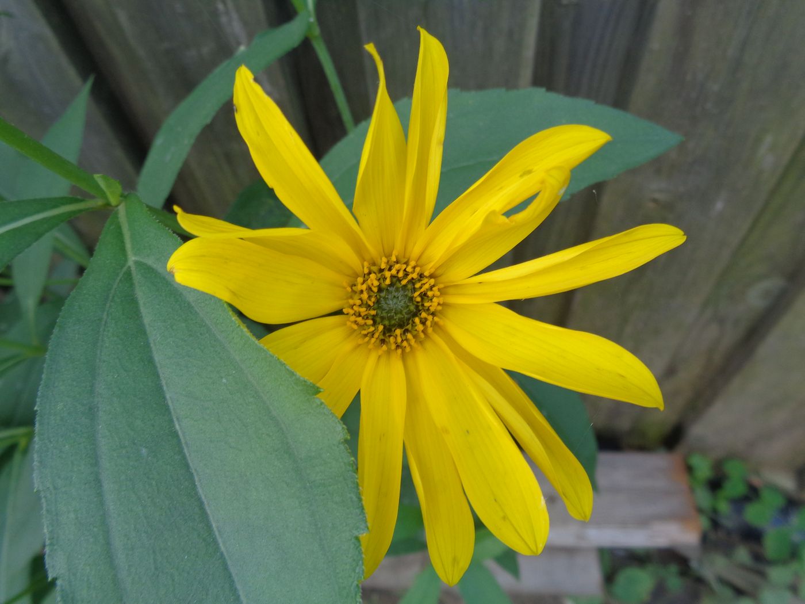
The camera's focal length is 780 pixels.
Operator: Give the depth of the long narrow petal at (570, 266) relative to the camera. Report lengths in centimeters. Answer in JSON.
Robot: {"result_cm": 11.9}
Operator: Report the depth value at the point at (502, 489). Report lengths in centimeters. Answer in JSON.
Robot: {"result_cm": 12.4}
Operator: Let me know the depth of the pollen-covered florets at (393, 304). Report lengths in centimeters. Answer in JSON.
Robot: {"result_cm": 14.1}
Operator: The pollen-covered florets at (393, 304) to the narrow lance-shaped leaf at (509, 129), how far in centimeters? Answer in JSON.
Robot: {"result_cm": 3.7}
Operator: Work out which of the narrow lance-shaped leaf at (509, 129) and the point at (5, 27) is closer to the camera. Answer in JSON.
Robot: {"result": "narrow lance-shaped leaf at (509, 129)"}
